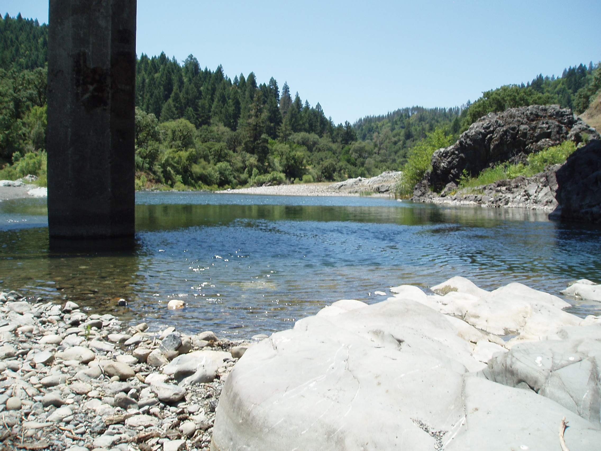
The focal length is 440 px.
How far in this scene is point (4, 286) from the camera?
25.4 ft

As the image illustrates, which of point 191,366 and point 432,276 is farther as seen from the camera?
point 432,276

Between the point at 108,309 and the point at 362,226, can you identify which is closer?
the point at 108,309

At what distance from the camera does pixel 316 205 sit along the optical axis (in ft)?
133

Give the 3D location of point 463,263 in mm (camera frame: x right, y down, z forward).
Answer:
(4253, 999, 11539)

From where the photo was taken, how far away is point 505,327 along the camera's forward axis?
599 centimetres

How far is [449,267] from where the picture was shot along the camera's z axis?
11.0 meters

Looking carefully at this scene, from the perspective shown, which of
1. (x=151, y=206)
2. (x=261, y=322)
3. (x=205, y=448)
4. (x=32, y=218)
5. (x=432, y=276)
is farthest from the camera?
(x=151, y=206)

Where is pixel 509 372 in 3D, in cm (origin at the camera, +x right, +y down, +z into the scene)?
(156, 110, 330)

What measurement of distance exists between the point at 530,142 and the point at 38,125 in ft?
212

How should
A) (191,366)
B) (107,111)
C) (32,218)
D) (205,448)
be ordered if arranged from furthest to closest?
1. (32,218)
2. (107,111)
3. (191,366)
4. (205,448)

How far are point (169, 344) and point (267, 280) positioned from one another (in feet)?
14.6

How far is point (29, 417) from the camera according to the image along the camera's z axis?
3.22 metres

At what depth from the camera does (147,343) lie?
496 centimetres

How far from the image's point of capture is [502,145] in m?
43.2

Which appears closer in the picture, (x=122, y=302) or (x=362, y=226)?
(x=122, y=302)

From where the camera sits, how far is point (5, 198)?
3177cm

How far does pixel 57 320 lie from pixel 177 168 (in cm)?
7489

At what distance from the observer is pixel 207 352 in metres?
4.55

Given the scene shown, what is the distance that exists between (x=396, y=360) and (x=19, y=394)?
116 inches

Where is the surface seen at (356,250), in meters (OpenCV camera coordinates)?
(1.72, 0.76, 13.48)

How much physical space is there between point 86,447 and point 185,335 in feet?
7.48

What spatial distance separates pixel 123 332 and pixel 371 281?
519cm
